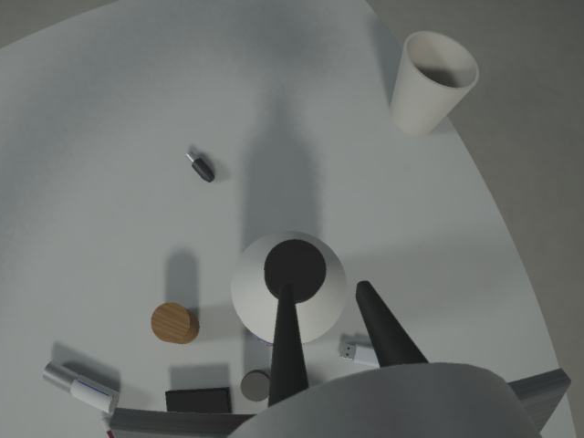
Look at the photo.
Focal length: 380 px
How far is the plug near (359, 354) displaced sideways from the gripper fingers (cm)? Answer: 6.0 centimetres right.
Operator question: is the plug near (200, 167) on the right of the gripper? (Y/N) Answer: N.
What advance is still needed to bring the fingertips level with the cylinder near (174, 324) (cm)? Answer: 11.3 centimetres.
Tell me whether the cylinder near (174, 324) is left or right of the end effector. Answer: Left.
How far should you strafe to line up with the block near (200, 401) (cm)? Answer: 7.0 centimetres left.
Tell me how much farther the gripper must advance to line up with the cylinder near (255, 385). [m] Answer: 0.087 metres.
